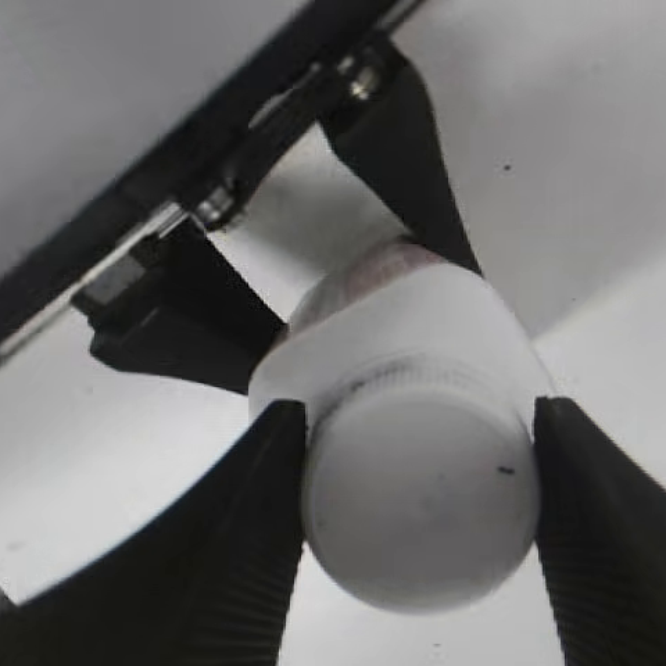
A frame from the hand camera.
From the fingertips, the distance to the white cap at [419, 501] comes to 1.3 centimetres.
